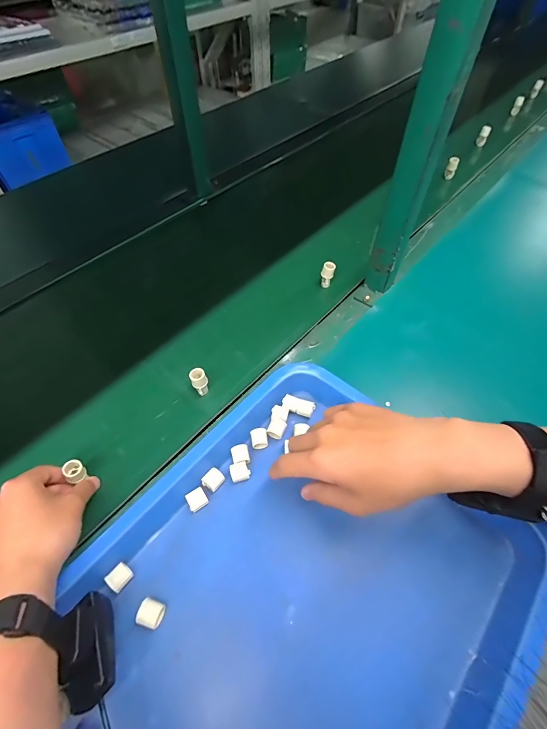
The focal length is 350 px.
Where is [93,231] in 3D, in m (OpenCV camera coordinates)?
(-0.558, -0.412, 1.075)

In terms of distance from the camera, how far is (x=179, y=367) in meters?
0.493

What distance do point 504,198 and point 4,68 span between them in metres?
2.146

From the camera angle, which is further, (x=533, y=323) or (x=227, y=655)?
(x=533, y=323)

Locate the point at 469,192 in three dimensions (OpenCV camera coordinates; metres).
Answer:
(0.426, -0.375, 0.752)

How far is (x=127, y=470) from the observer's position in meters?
0.404

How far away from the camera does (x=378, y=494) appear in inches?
10.35

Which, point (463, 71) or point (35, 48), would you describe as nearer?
point (463, 71)

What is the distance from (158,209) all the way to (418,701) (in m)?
1.276

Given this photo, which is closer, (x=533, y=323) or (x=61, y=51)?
(x=533, y=323)

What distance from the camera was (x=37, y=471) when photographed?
346 mm

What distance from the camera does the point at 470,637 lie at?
314 millimetres

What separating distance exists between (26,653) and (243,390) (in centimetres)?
30.8

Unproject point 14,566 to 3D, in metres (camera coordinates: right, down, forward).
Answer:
(-0.200, 0.156, 0.267)

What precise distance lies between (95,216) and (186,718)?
46.48 inches

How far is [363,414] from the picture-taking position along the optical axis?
302mm

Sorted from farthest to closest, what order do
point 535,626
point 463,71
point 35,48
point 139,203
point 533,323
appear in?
point 35,48
point 139,203
point 533,323
point 463,71
point 535,626

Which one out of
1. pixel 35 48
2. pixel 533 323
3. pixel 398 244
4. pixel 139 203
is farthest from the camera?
pixel 35 48

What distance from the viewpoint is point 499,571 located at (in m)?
0.340

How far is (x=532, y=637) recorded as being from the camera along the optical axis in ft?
0.965

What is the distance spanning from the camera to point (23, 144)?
66.46 inches

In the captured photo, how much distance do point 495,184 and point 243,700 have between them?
0.972 m

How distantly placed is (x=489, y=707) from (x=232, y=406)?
1.177 ft
